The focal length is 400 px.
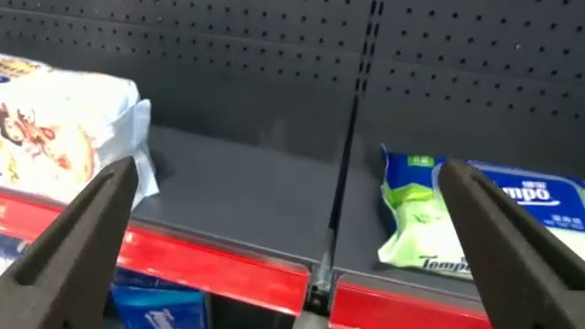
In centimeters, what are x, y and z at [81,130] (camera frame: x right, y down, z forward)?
(-15.3, -2.5, 27.7)

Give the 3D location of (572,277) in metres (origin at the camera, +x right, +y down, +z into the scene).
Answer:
(0.055, 0.023, 0.084)

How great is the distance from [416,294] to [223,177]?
20.1 centimetres

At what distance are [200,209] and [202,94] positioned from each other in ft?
0.694

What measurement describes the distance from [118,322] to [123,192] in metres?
0.697

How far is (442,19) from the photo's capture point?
1.579 feet

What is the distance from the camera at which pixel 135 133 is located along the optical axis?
0.308m

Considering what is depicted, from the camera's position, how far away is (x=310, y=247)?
0.331 meters

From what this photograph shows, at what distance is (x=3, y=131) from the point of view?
0.948 ft

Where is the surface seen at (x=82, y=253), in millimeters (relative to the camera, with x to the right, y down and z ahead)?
(-46, 20, 83)

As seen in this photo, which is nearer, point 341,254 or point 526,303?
point 526,303

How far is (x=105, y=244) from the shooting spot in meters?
0.096

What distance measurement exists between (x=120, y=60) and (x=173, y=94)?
0.472ft

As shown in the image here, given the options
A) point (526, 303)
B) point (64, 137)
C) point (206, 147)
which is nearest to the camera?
point (526, 303)

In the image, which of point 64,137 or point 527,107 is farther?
point 527,107

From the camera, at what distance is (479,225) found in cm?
10.6

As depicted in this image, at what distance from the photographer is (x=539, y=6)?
1.501 ft

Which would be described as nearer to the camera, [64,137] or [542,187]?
[64,137]

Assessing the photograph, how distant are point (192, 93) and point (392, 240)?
333 millimetres

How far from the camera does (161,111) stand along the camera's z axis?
478 millimetres

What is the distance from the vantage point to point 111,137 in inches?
11.16

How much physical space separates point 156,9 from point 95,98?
1.007 ft

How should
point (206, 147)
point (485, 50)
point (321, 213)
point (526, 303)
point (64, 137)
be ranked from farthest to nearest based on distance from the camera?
point (485, 50), point (206, 147), point (321, 213), point (64, 137), point (526, 303)
